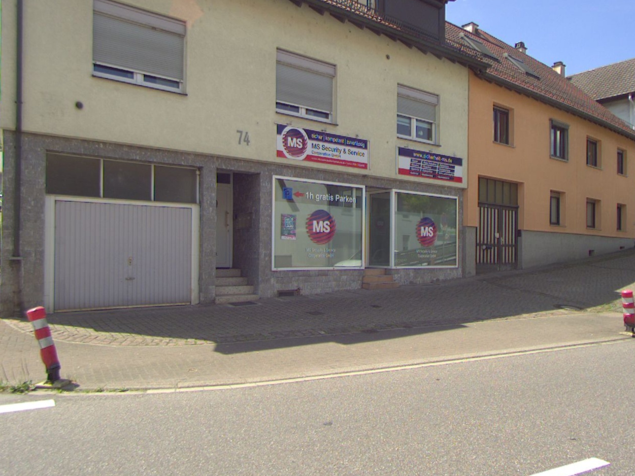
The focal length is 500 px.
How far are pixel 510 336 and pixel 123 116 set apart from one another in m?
8.25

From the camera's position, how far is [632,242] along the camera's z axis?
25507 mm

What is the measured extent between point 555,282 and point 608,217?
35.5 feet

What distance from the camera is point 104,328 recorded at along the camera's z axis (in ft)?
26.1

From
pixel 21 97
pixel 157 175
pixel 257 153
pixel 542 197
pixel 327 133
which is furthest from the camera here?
pixel 542 197

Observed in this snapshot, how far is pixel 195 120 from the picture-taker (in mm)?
10663

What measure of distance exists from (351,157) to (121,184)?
19.4 ft

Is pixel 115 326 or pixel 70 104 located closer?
pixel 115 326

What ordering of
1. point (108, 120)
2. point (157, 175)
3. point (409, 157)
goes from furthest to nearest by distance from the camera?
point (409, 157), point (157, 175), point (108, 120)

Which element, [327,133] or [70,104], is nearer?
[70,104]

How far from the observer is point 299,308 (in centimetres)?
1030

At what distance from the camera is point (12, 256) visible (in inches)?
338

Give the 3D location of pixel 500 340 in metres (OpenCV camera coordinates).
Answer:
(3.08, 1.66, 8.48)

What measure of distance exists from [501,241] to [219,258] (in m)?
10.5

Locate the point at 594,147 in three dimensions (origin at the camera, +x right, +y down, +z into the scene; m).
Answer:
(12.60, -3.96, 23.04)

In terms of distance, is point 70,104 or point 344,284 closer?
point 70,104

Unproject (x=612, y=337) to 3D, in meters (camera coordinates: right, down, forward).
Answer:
(5.28, 1.72, 9.01)

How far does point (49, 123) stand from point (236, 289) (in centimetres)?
511

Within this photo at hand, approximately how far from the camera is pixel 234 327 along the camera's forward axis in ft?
27.8

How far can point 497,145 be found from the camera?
1742cm

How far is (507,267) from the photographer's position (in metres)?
17.6

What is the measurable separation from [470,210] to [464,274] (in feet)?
6.62

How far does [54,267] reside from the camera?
30.4 feet
